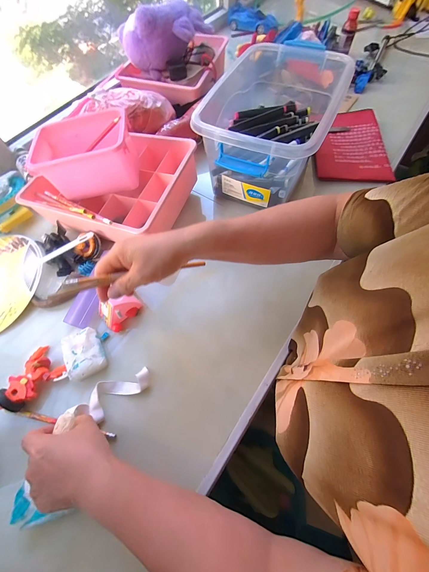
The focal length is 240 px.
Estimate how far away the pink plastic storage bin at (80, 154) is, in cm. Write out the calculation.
Edge pixels: (25, 163), (139, 163)
True size ≈ 21.0 cm
Size in the image = 139 − 25 = 114 px
Depth = focal length × true size ÷ size in the image = 240 × 21.0 ÷ 114 = 44.2 cm
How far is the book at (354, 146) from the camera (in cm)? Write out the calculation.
Edge pixels: (315, 168), (392, 168)
True size ≈ 18.9 cm
Size in the image = 392 − 315 = 77 px
Depth = focal length × true size ÷ size in the image = 240 × 18.9 ÷ 77 = 58.9 cm
